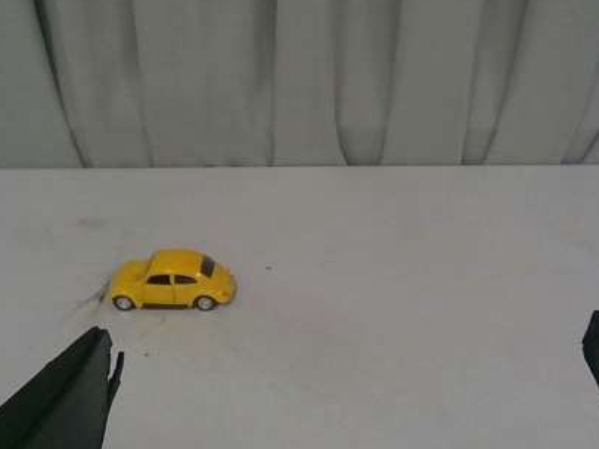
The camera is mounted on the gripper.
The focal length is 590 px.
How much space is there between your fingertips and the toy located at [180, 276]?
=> 360 millimetres, roughly.
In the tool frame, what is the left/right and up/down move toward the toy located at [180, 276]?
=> Move 83 millimetres to the left and 207 millimetres down.
